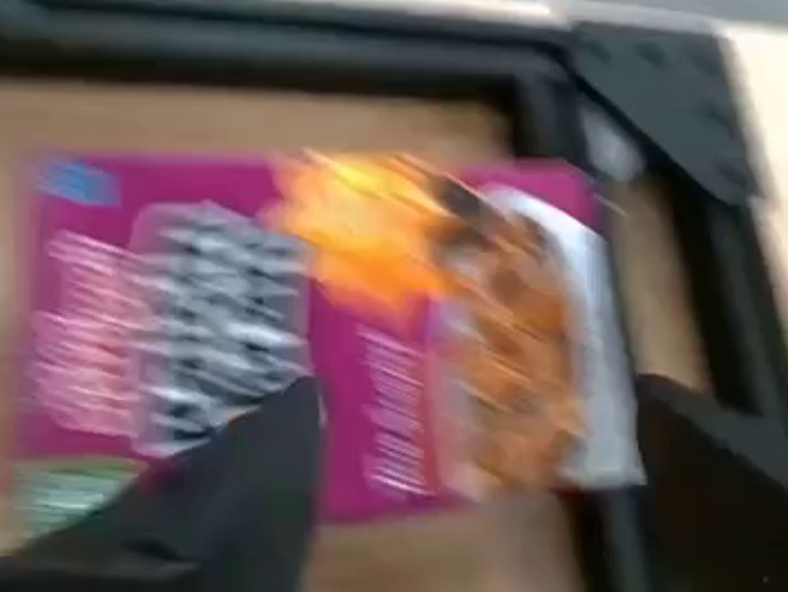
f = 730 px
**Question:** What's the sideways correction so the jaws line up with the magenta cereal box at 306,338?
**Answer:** Left: 3.2 cm.

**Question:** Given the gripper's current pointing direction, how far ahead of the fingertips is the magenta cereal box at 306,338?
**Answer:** Roughly 3.0 cm.

